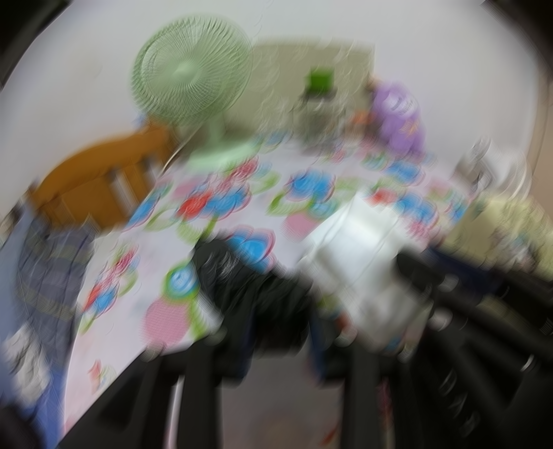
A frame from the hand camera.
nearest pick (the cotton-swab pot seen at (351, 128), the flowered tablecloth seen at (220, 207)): flowered tablecloth
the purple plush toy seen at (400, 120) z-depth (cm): 39.9
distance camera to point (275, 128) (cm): 53.3
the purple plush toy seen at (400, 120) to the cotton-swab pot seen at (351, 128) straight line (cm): 13.1
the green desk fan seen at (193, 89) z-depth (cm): 26.4
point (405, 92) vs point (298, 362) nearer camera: point (298, 362)
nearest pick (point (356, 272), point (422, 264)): point (422, 264)
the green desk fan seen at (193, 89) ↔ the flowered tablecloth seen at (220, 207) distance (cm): 21.2
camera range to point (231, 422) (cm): 11.6
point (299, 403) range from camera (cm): 12.7
